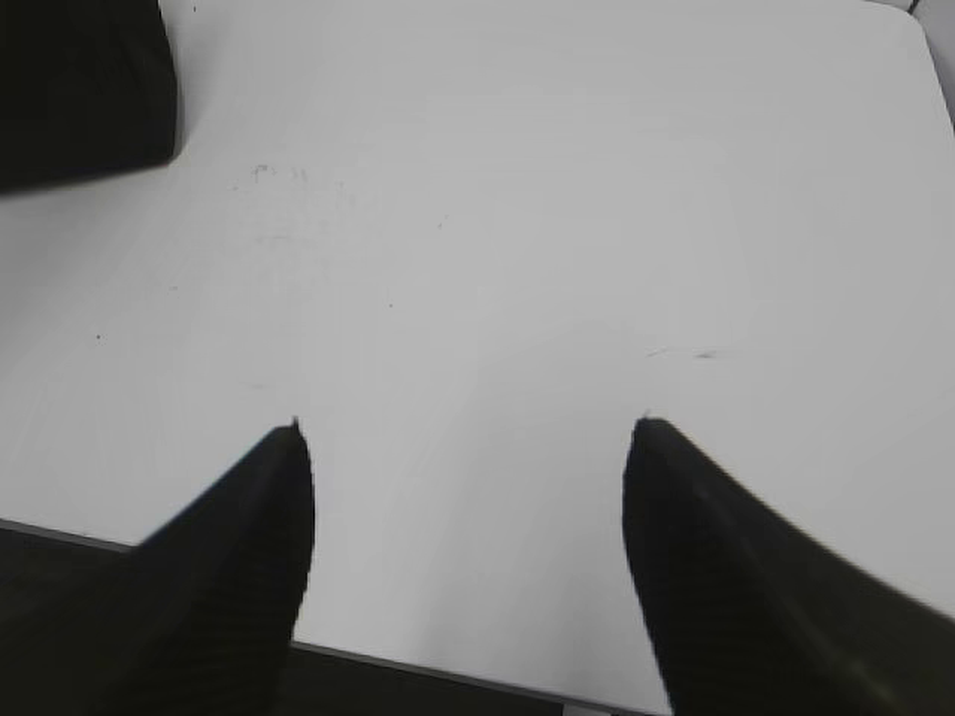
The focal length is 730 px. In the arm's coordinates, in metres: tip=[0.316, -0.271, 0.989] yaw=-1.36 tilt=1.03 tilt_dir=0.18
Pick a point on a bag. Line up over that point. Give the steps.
Bag: pixel (82, 90)
Where the gripper would land: (444, 700)
Offset right in the image ≈ -0.201 m
Offset up in the image ≈ 0.297 m
Image right, in the arm's axes = (cos(yaw), sin(yaw)) = (cos(-1.36), sin(-1.36)) = (0.209, -0.978)
Image up, in the arm's axes = (-sin(yaw), cos(yaw)) = (0.978, 0.209)
Move = offset right · image right + offset up · image up = -0.201 · (0.209, -0.978) + 0.297 · (0.978, 0.209) = (0.248, 0.259) m
Target = tip + move = (0.316, -0.271) + (0.248, 0.259) = (0.564, -0.012) m
Length of the move = √(0.248² + 0.259²) = 0.359 m
Lined up before moving (within 0.02 m)? 0.359 ≥ 0.02, so no
